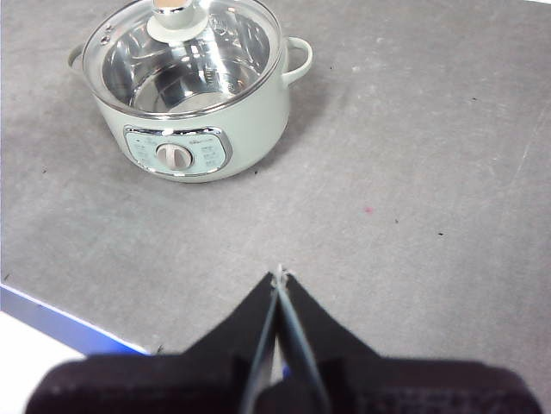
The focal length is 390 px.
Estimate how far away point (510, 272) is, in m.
0.439
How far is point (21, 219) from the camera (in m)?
0.508
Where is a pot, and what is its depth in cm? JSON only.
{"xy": [194, 112], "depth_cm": 40.8}
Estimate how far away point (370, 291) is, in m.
0.436
